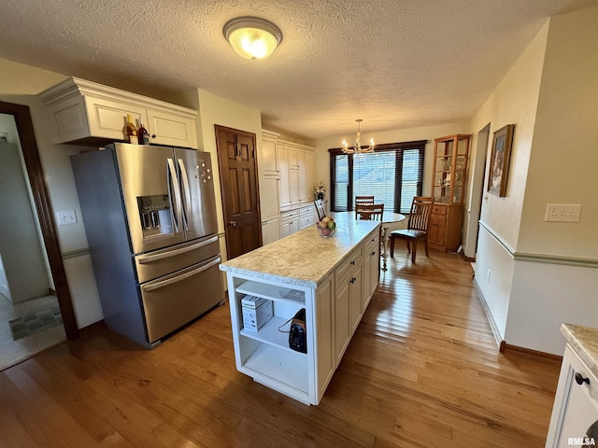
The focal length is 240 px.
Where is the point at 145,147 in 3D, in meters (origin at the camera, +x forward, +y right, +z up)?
(1.91, -1.22, 0.61)

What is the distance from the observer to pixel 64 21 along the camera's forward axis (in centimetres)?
142

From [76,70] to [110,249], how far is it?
1.55m

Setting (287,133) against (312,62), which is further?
(287,133)

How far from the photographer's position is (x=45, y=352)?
206cm

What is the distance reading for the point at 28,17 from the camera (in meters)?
1.37

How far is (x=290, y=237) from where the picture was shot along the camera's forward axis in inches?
86.0

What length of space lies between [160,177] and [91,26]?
3.26 ft

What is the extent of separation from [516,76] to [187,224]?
3154mm

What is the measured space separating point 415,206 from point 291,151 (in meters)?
2.53

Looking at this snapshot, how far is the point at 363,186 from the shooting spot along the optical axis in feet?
18.0

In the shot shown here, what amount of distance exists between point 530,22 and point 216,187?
284 cm

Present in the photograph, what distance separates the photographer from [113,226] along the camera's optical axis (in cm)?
196

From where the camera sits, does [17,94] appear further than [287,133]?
No

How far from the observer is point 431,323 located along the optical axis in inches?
91.4

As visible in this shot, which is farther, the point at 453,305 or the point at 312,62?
the point at 453,305

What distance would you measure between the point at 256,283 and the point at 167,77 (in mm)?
2092

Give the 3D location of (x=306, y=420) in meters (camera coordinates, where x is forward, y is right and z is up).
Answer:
(1.43, 0.05, -1.17)

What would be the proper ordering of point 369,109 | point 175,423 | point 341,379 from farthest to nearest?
1. point 369,109
2. point 341,379
3. point 175,423

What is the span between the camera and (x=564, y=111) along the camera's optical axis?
1534 mm

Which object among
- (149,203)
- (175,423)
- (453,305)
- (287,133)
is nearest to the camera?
(175,423)

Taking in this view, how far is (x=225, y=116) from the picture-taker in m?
2.84

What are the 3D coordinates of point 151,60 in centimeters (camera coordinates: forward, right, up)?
(191, -117, 130)
